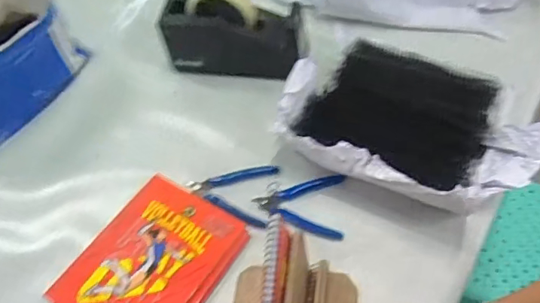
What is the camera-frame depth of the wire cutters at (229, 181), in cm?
65.5
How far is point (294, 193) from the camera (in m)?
0.627
